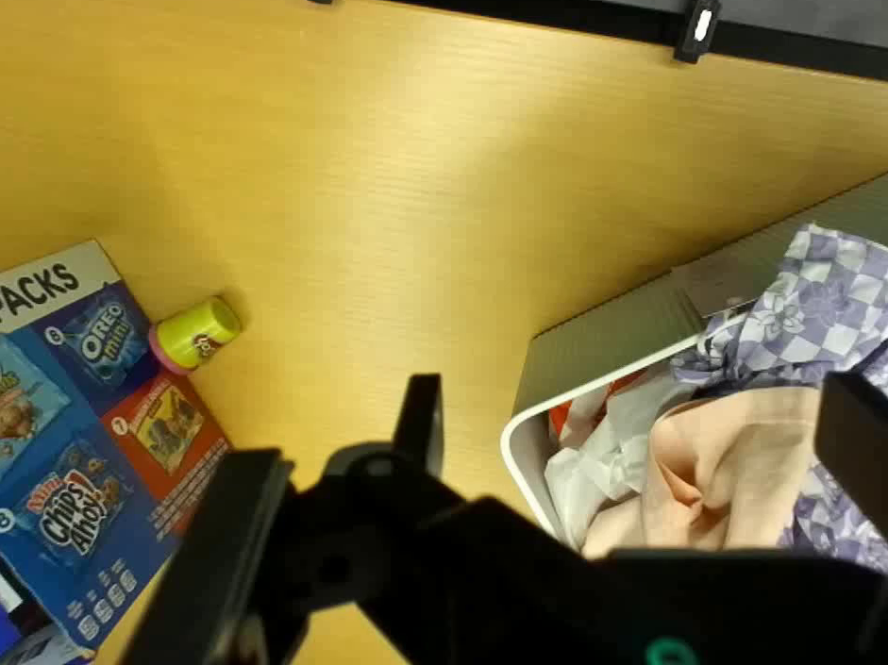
**Question:** How long is the yellow cup at x=196, y=334 at its longest point in meters? Digits only.
**Answer:** 0.073

**Question:** Distance from the peach cloth at x=747, y=457 to the yellow cup at x=196, y=334 in meters? Digits only.
**Answer:** 0.433

**Question:** What gripper opening do I need for the yellow cup at x=196, y=334 in meters? Digits only.
**Answer:** 0.045

**Question:** Which is at a greater distance from the camera, the yellow cup at x=196, y=334 or the peach cloth at x=747, y=457?
**Answer:** yellow cup

